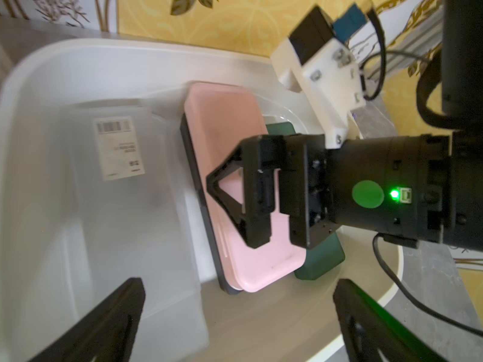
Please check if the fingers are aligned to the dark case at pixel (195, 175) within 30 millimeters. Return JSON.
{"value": false}

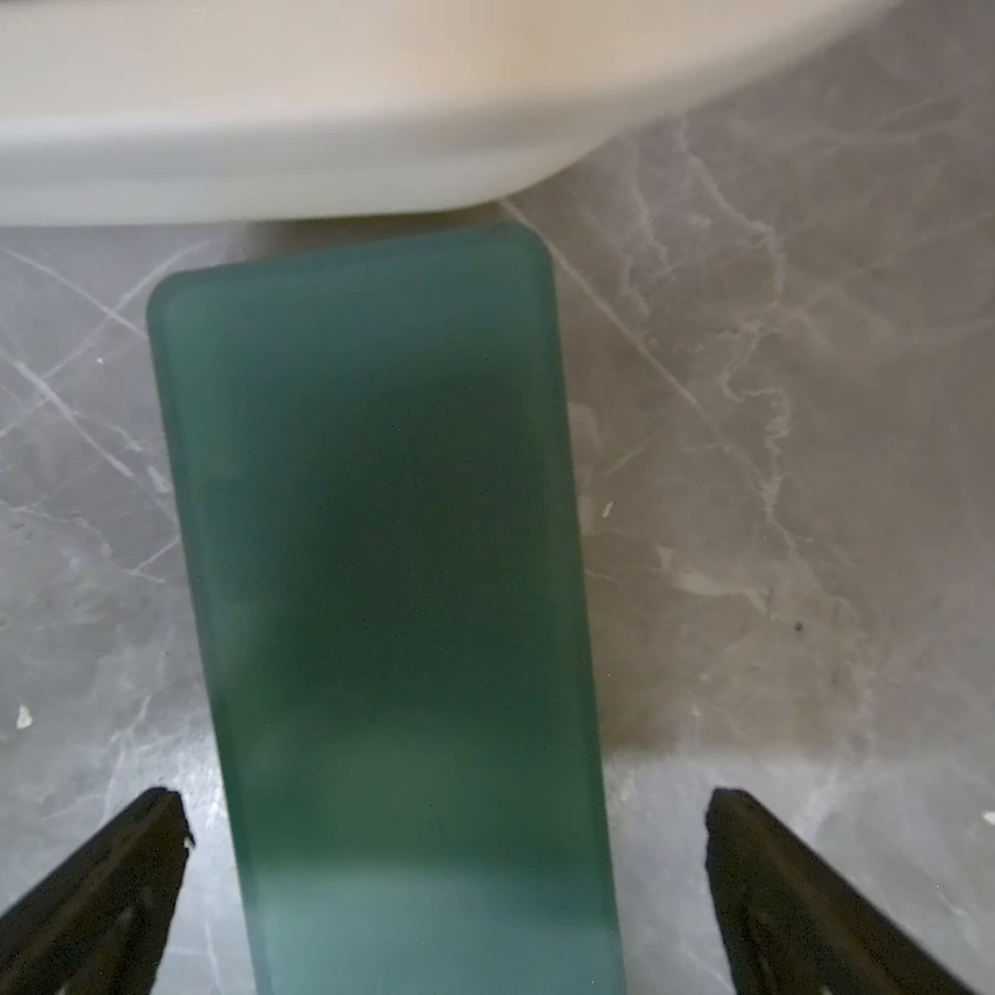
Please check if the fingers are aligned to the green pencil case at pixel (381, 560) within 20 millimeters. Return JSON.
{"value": false}

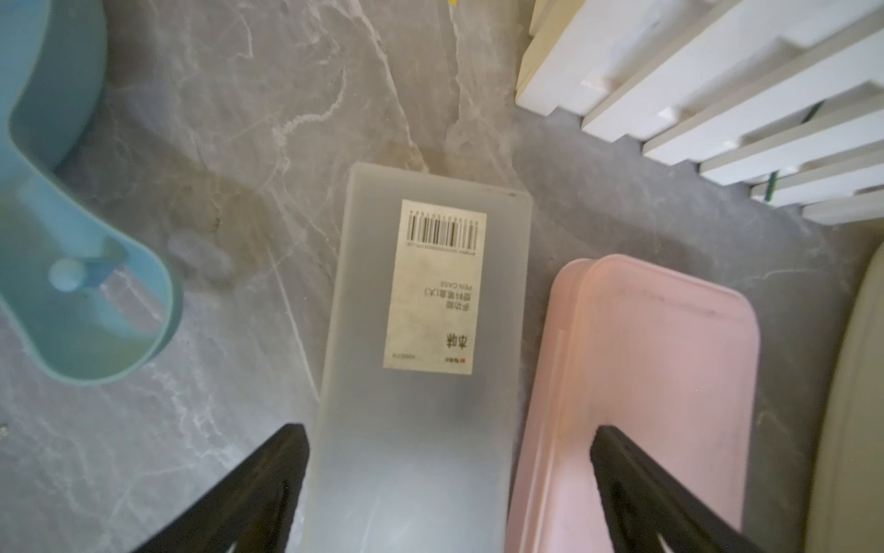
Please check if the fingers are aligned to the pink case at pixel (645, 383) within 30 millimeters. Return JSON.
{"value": false}

